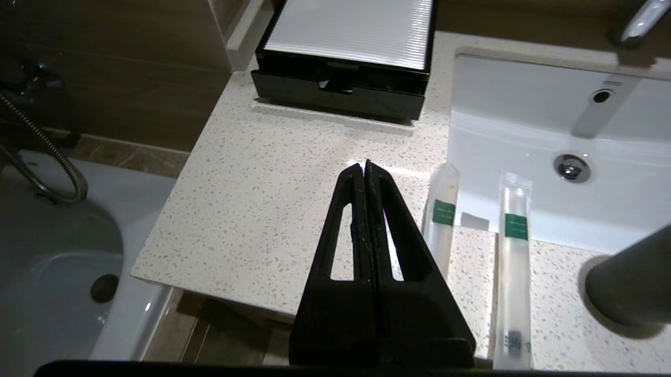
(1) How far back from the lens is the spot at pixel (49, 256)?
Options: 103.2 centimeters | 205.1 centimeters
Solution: 103.2 centimeters
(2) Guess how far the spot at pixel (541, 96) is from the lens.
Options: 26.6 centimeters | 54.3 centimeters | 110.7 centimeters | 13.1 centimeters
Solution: 54.3 centimeters
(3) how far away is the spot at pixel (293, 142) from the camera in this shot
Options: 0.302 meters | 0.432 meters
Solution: 0.432 meters
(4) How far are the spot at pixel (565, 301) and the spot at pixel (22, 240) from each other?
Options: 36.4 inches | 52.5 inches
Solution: 52.5 inches
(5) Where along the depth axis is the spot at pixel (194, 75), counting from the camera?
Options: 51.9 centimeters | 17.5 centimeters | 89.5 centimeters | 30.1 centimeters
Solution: 51.9 centimeters
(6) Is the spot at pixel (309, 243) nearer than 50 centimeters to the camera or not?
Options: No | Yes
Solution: Yes
